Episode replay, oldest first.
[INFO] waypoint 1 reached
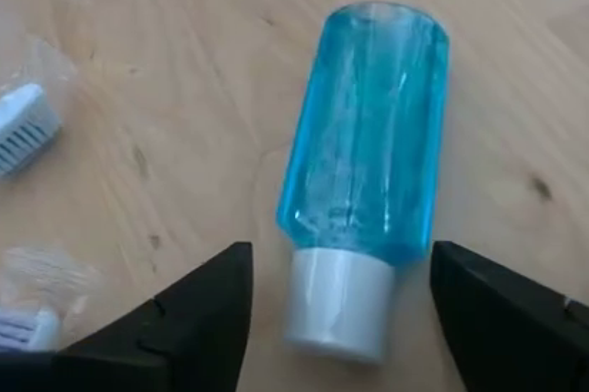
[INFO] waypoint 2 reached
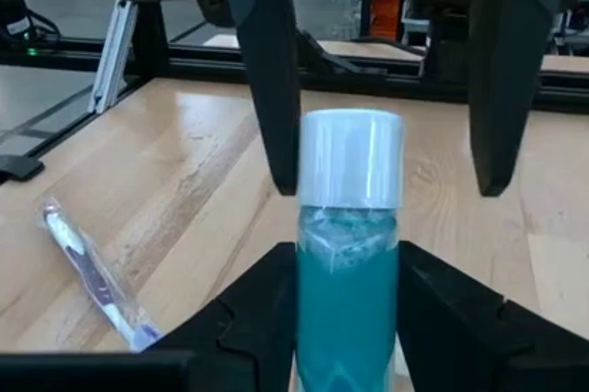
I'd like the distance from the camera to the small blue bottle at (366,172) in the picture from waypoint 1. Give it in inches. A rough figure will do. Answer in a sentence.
From the look of it, the small blue bottle at (366,172) in the picture from waypoint 1 is 4 inches from the camera.
